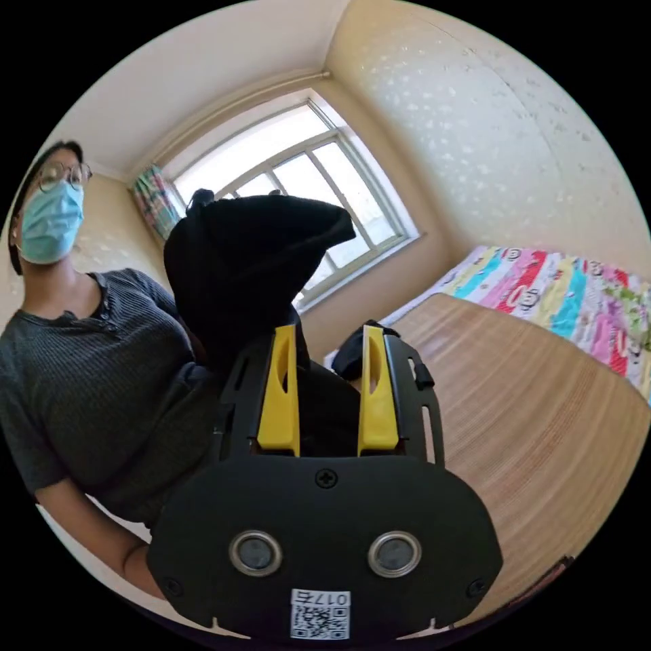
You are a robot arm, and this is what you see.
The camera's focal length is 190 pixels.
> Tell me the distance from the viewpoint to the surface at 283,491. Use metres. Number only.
0.041
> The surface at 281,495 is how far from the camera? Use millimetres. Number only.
40
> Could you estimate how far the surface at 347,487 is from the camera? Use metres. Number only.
0.042
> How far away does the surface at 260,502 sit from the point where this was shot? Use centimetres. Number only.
3.8
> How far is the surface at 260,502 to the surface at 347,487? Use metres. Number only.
0.024
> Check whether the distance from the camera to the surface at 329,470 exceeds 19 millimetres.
yes
